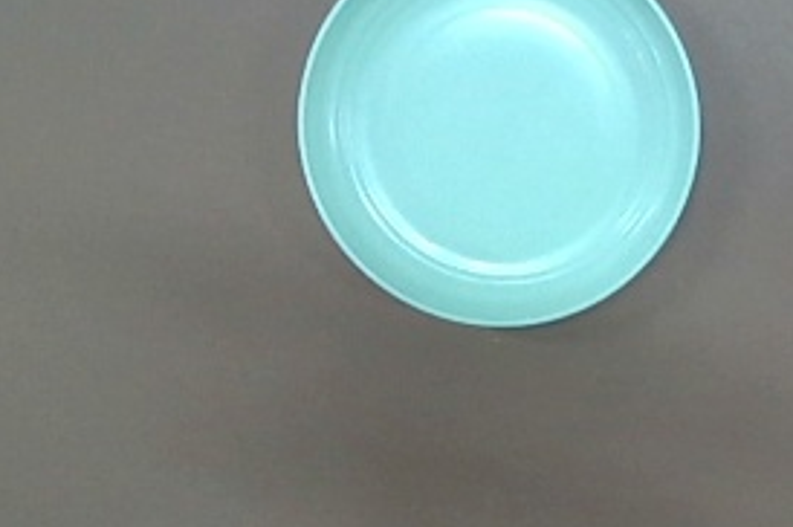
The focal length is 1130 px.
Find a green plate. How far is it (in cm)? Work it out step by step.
Pixel: (499, 125)
Opposite edges: (317, 35), (679, 216)
Apparent size = √((679 - 317)² + (216 - 35)²) = 405 px
Physical size ≈ 19.9 cm
Depth = focal length · physical size / apparent size = 1130 · 19.9 / 405 = 55.5 cm
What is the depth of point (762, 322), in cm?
59.2
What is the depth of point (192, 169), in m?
0.59
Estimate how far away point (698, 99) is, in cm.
57.2
